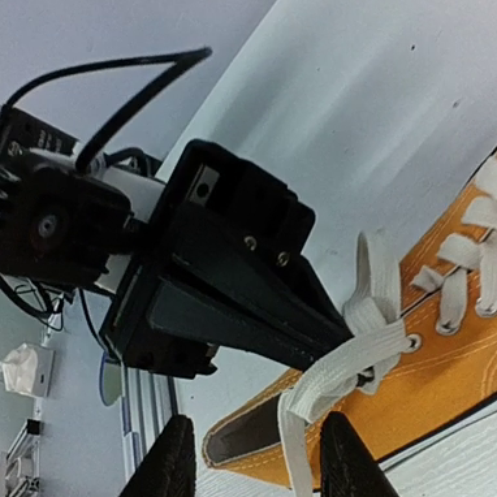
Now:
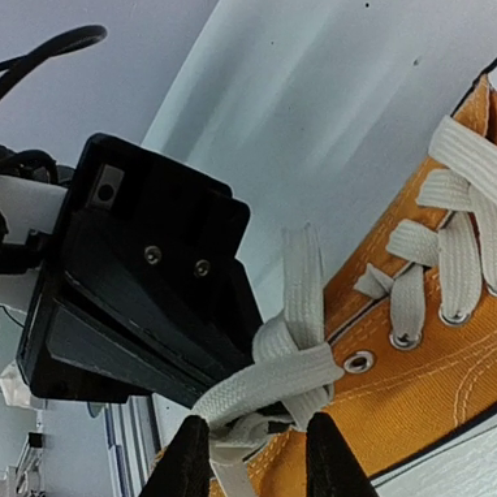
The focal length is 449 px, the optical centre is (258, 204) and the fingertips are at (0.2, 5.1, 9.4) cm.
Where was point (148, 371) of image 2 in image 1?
[255, 336]
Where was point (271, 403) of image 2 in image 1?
[368, 367]
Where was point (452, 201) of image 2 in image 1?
[491, 221]
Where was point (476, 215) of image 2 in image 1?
out of view
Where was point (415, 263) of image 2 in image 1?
[461, 267]
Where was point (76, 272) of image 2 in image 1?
[184, 254]
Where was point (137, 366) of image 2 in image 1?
[243, 332]
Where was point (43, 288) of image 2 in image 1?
[138, 270]
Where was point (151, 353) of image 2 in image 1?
[259, 321]
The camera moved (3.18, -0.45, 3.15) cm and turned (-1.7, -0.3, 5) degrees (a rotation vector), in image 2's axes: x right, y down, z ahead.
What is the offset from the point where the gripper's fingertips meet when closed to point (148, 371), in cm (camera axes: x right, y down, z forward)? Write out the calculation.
Match in image 1: (255, 336)
Lens distortion: significant, but it mostly cancels in the depth
Without the rotation = (255, 336) rotated by (1.7, 0.3, -5) degrees = (268, 321)
Parallax in x = 268 - 148 = 120 px
Pixels from centre = 268 - 258 = 10 px
Depth = (focal length · move right - pixels from centre · move ahead) / parallax = (449 · 3.18 - 10 · 3.15) / 120 = (1427.82 - 31.5) / 120 = 1396.32 / 120 = 11.6 cm
Right of the camera ≈ -3.1 cm
Down from the camera ≈ 4.7 cm
From the fingertips = (right, down, depth) - fingertips = (-3.1, 4.7, 11.6) - (0.2, 5.1, 9.4) = (-3.3, -0.4, 2.2) cm
Is that point where the fingertips would close? no
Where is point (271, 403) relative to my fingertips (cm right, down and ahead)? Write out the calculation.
Match in image 1: (368, 367)
Lens distortion: too large to triangulate
Depth by eye ≈ 9.4 cm
Right of the camera ≈ 0.3 cm
Down from the camera ≈ 4.5 cm
From the fingertips = (right, down, depth) - fingertips = (0.3, 4.5, 9.4) - (0.2, 5.1, 9.4) = (0.1, -0.6, 0.0) cm
Is that point where the fingertips would close? yes
